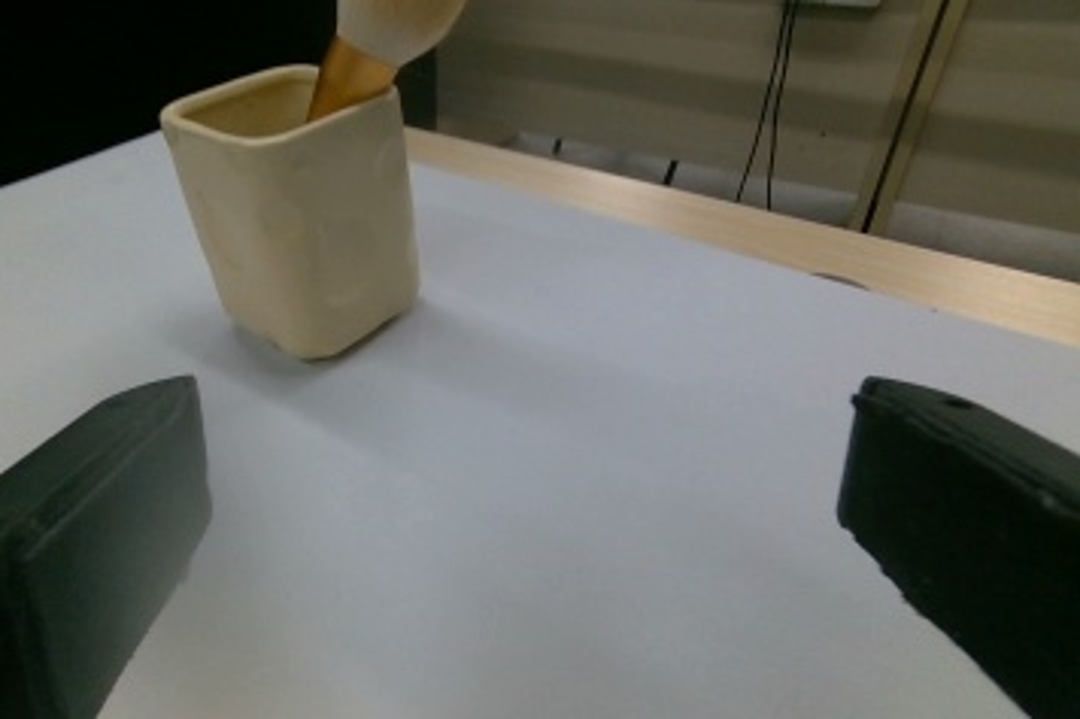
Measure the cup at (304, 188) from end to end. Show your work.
True span ≈ 13.3 cm
Endpoints: (266, 70), (354, 344)
Apparent span = √((354 - 266)² + (344 - 70)²) = 288 px
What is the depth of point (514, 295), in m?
0.342
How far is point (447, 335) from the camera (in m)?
0.319
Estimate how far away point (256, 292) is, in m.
0.287
